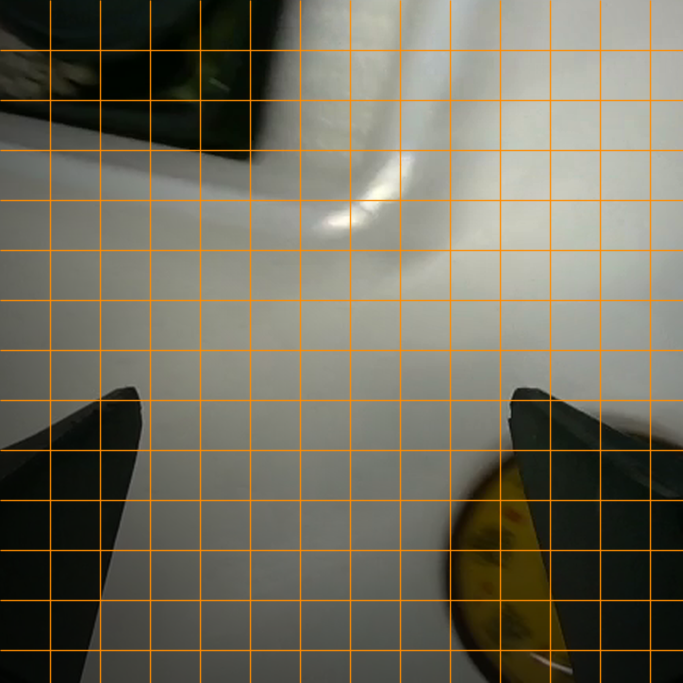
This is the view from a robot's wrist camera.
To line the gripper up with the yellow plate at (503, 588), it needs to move 3.4 inches right.
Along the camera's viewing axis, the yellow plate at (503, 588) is 11.8 inches out.
